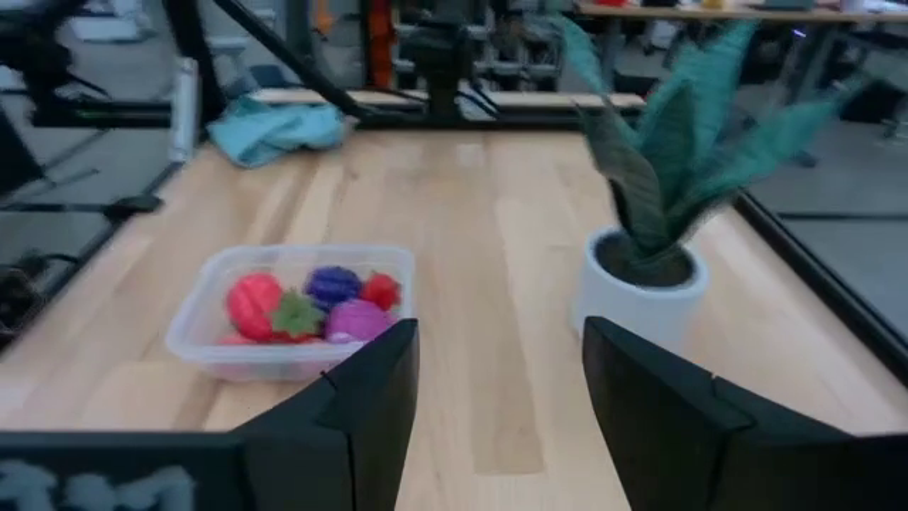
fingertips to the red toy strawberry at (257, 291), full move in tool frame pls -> Left by 16.9 centimeters; down by 9.6 centimeters; forward by 23.4 centimeters
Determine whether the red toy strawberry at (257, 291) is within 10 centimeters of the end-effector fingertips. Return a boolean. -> False
